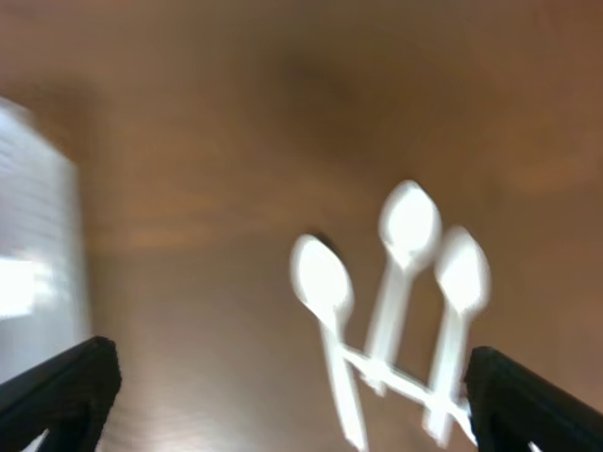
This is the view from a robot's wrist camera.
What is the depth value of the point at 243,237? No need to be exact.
It's roughly 35cm from the lens.
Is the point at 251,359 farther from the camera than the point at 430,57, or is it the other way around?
the point at 430,57
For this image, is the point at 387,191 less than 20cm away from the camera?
No.
